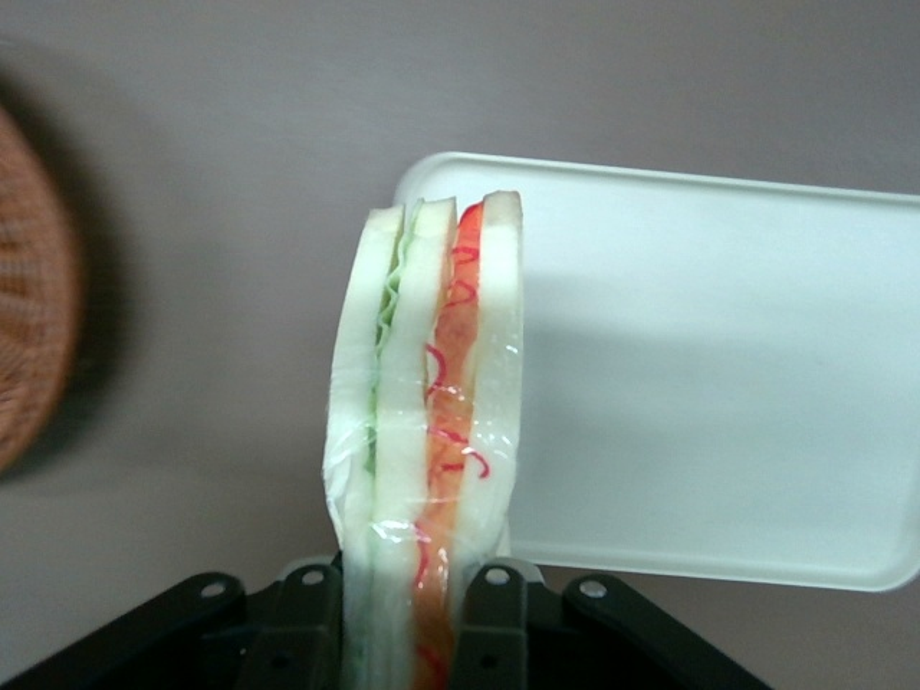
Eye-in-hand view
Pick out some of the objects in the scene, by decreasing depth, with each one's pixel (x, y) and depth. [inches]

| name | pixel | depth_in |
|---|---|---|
| white plastic tray | [722, 377] | 14.3 |
| brown wicker basket | [39, 282] | 11.8 |

